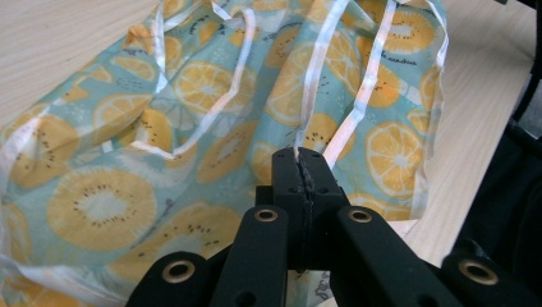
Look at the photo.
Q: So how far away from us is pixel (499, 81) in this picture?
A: 13.2 inches from the camera.
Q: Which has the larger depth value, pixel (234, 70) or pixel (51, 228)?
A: Pixel (234, 70) is further away.
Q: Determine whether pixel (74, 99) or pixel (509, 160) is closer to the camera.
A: Pixel (74, 99) sits closer.
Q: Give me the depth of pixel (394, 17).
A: Roughly 8.0 inches from the viewpoint.
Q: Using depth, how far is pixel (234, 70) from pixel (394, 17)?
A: About 5.1 inches.
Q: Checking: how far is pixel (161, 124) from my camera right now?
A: It's about 8.2 inches away.
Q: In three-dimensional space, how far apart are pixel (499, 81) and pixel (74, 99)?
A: It's about 17.4 inches.
